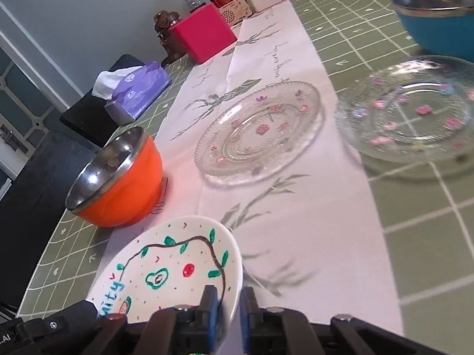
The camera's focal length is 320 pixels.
After a vertical flip of this frame, where would the blue bowl @ (457, 17) appear: left or right?

right

Cropping away the half of the image without the orange bowl @ (118, 188), which half would be kept, right or left?

left

